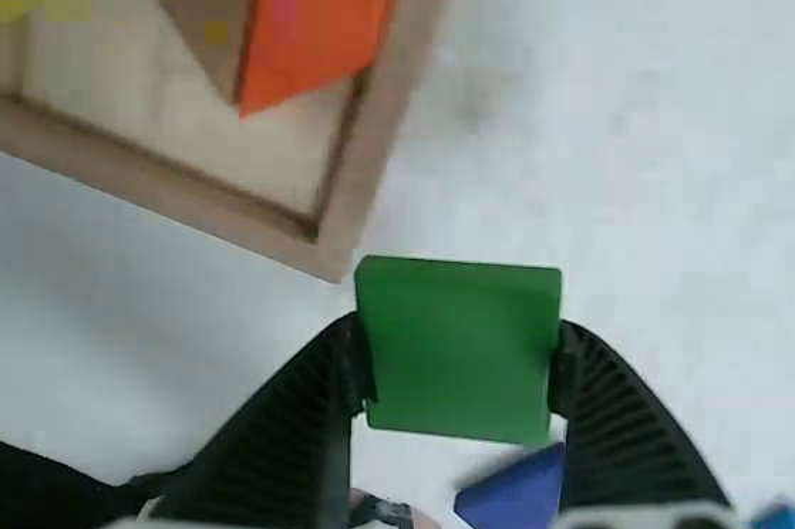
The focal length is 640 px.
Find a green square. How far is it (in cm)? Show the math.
Location: (455, 353)
Edge pixels: (366, 344), (551, 357)
Span in pixels = sqrt((551 - 366)**2 + (357 - 344)**2) = 185 px
Physical span ~ 3.6 cm
Depth = focal length * physical span / span in pixels = 640 * 3.6 / 185 = 12.5 cm
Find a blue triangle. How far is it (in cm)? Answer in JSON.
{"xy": [521, 511], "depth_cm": 22.5}
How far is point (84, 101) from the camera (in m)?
0.16
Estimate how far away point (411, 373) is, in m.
0.13
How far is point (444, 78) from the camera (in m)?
0.15
